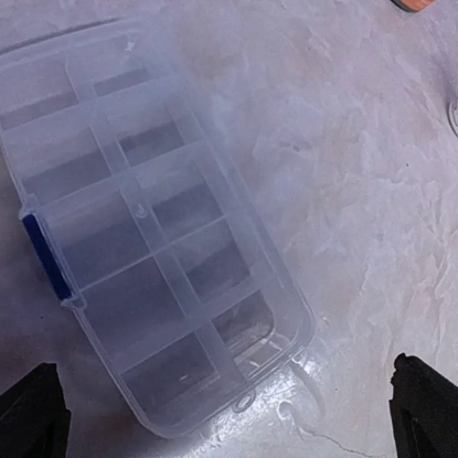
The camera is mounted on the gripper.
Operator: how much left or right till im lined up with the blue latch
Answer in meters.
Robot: Left 0.050 m.
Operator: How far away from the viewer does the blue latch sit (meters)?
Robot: 0.100 m.
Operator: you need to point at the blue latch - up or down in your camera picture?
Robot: Up.
